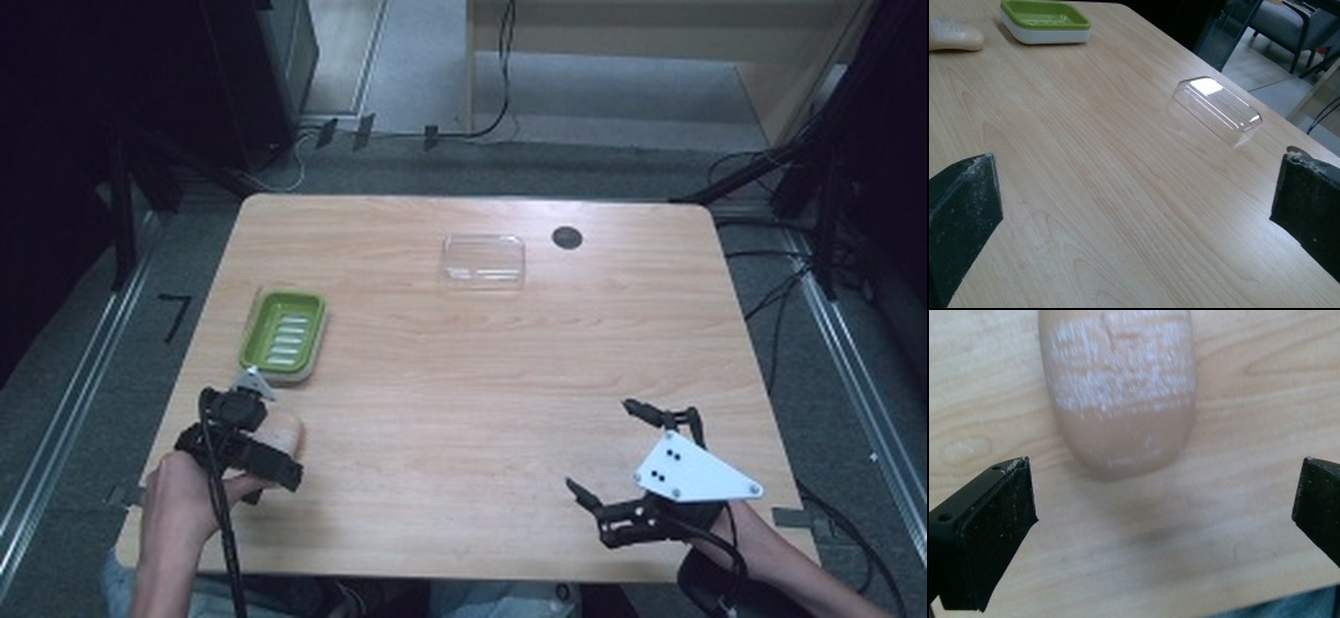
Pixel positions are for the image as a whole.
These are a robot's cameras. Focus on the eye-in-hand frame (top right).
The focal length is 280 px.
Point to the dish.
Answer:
(1045,19)

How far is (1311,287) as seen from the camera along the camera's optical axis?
0.276 metres

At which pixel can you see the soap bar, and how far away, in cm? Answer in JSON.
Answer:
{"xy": [942, 35], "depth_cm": 33.7}

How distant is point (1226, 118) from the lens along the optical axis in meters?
0.416

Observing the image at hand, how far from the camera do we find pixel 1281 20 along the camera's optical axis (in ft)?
7.320

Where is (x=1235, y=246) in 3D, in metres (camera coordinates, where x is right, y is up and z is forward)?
(0.099, -0.091, 0.278)

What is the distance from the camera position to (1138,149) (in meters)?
0.335

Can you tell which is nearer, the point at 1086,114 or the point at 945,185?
the point at 945,185

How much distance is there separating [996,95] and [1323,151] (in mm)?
512

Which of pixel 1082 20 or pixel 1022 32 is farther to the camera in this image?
pixel 1082 20

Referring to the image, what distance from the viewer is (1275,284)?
10.39 inches

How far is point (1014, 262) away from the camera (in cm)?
20.0

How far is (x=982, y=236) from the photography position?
72 mm

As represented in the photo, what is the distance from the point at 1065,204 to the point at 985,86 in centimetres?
19.2

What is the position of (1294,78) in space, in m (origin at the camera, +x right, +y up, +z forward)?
(1.499, 0.707, 2.683)

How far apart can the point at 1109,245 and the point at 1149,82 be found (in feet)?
0.992

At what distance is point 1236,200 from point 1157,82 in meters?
0.238

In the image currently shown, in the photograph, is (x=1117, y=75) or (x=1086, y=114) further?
(x=1117, y=75)

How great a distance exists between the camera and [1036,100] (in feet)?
1.113
